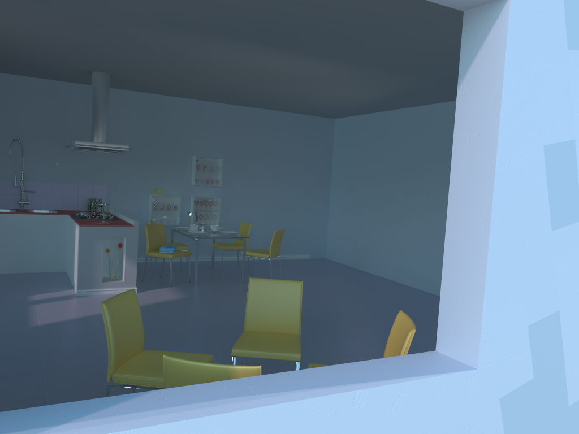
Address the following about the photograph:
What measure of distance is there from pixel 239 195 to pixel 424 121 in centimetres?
311

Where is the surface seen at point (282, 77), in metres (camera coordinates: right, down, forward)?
(-0.07, -1.58, 5.68)

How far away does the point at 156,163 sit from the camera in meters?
7.48

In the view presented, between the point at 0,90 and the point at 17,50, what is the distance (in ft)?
5.29

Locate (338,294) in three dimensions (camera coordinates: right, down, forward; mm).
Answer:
(598, 943, 6129)

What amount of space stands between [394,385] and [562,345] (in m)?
0.84

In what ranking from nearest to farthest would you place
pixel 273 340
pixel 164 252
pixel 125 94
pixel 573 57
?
pixel 573 57 < pixel 273 340 < pixel 164 252 < pixel 125 94

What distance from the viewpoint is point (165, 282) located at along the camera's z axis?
6166 millimetres

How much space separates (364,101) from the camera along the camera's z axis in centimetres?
691

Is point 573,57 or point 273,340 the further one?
point 273,340

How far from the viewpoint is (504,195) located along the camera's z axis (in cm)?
172

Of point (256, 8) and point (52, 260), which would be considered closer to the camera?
point (256, 8)

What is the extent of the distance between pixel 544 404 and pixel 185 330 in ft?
9.97

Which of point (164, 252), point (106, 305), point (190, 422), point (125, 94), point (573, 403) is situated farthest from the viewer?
point (125, 94)

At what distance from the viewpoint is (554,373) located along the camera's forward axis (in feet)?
6.38

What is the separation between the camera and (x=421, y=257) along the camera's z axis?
6711mm

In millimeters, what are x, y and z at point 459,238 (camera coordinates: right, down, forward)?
(617, 79, 1821)

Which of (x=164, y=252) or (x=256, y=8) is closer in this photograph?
(x=256, y=8)

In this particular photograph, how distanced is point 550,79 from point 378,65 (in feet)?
10.6

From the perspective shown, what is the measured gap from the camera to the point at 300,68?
16.9 ft

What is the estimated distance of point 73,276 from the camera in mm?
5644

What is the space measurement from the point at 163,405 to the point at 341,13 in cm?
293

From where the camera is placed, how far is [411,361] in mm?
1775
